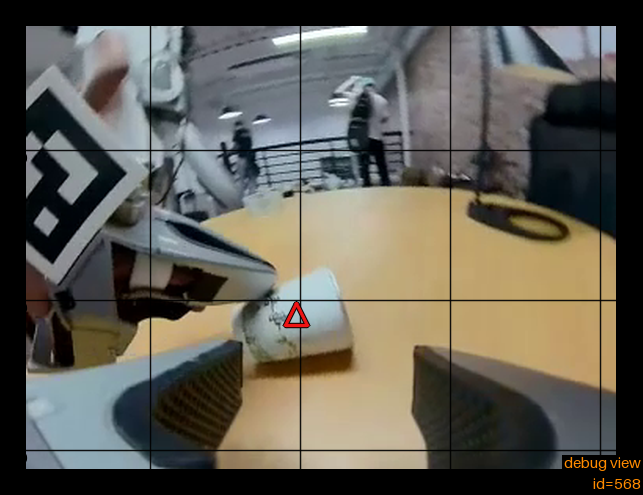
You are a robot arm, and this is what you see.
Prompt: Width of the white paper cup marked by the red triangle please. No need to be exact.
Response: Close to 2in.

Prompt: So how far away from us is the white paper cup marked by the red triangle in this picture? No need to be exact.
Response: 7in.

